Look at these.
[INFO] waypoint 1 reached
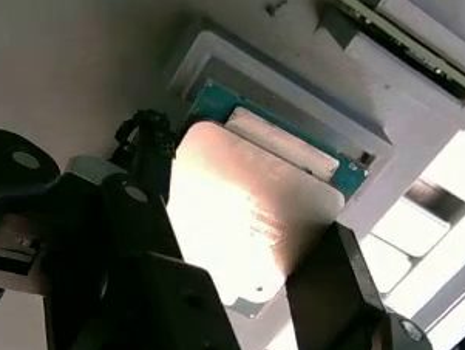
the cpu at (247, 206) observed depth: 14.8 cm
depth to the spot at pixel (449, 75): 13.5 cm
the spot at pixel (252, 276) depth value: 15.8 cm
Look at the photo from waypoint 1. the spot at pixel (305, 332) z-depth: 14.3 cm
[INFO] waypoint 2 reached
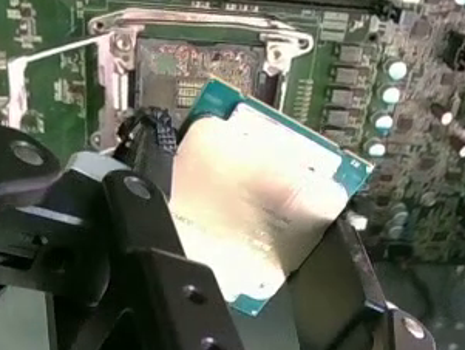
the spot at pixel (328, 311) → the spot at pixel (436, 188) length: 21.4 cm
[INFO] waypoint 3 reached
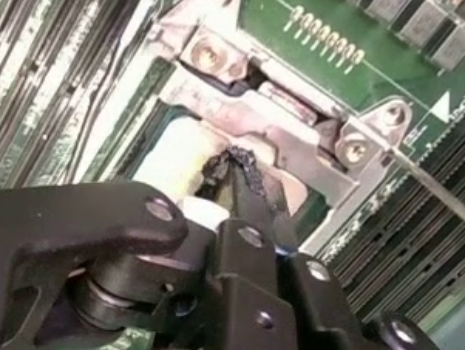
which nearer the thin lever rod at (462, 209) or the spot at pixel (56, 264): the spot at pixel (56, 264)
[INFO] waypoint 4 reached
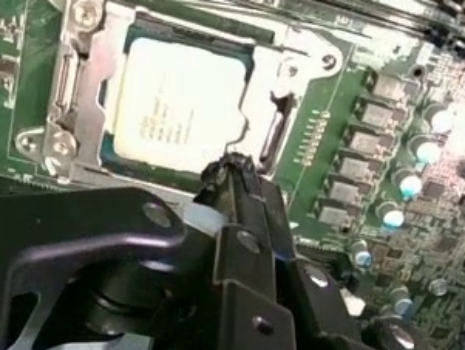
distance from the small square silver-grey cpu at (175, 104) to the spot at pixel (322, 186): 6.7 cm
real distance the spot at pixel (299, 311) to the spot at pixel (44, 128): 13.8 cm
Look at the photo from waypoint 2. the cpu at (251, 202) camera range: 15.2 cm
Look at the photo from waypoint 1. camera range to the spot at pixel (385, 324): 12.2 cm
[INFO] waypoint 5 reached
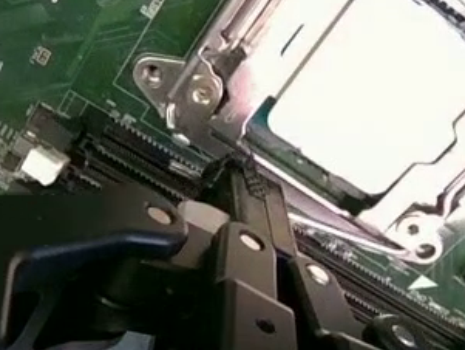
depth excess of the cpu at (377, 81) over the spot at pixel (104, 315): 4.4 cm
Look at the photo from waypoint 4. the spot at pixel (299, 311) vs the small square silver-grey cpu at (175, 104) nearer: the spot at pixel (299, 311)
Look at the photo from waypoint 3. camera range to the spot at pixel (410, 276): 19.2 cm
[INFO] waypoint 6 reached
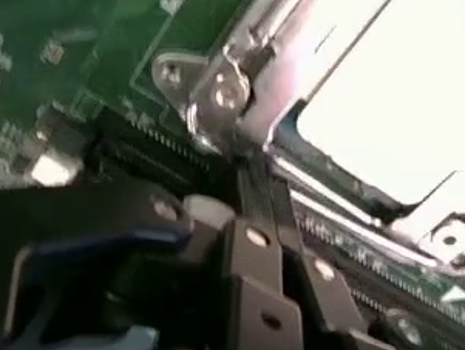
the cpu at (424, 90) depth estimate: 14.0 cm
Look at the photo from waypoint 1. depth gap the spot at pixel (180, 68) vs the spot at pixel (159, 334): 6.4 cm
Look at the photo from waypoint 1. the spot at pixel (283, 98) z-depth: 14.9 cm
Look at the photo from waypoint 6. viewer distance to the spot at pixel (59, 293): 10.0 cm
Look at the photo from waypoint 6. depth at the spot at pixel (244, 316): 9.2 cm
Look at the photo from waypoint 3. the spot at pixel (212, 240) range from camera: 12.6 cm
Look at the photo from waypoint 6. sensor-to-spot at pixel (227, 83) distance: 14.0 cm
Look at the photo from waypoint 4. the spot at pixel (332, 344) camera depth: 10.1 cm
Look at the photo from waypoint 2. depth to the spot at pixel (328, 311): 14.1 cm
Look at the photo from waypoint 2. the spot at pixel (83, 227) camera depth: 10.6 cm
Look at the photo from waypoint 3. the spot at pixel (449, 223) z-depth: 18.5 cm
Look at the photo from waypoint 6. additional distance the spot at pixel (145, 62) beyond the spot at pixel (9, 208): 5.1 cm
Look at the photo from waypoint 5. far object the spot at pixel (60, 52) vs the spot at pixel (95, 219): the spot at pixel (60, 52)
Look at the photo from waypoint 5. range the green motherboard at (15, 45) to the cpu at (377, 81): 8.9 cm
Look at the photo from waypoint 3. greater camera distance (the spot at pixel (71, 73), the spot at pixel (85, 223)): the spot at pixel (71, 73)
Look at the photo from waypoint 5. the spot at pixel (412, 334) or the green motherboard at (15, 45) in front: the spot at pixel (412, 334)
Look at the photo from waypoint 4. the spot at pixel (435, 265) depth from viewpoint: 26.0 cm
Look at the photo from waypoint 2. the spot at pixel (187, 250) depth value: 15.6 cm
